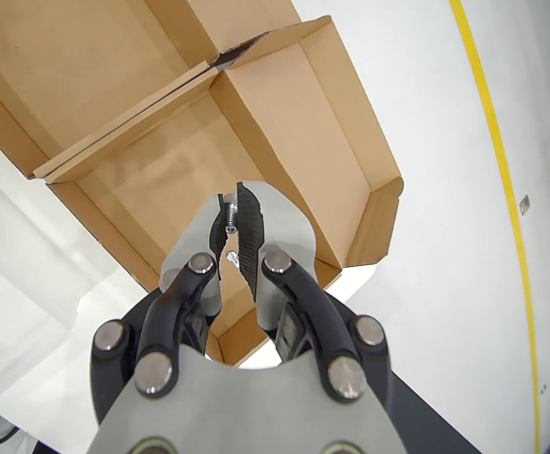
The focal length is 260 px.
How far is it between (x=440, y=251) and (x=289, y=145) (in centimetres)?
170.1

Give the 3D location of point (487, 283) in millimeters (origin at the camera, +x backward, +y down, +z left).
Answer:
(-1961, 413, -1548)

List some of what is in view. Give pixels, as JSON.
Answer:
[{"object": "small bolt", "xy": [229, 218]}]

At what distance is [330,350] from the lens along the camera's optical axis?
0.067m

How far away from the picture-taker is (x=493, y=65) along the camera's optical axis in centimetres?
147.8

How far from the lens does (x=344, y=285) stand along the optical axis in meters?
0.492

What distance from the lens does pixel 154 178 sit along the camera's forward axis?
316 millimetres

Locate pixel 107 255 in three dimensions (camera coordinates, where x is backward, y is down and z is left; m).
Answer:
(-0.319, 0.038, 0.219)

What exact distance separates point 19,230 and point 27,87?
0.542 feet

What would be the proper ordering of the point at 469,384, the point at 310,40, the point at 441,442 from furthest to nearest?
the point at 469,384 > the point at 441,442 > the point at 310,40

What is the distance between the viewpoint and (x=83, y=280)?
315mm

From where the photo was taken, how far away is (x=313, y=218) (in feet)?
1.148

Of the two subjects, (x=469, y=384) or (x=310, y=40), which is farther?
(x=469, y=384)

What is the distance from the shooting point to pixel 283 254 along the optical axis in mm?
90

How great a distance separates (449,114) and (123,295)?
177.0 cm

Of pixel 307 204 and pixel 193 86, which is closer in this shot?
pixel 193 86

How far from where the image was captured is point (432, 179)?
1497 millimetres

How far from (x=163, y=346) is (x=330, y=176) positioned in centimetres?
36.2
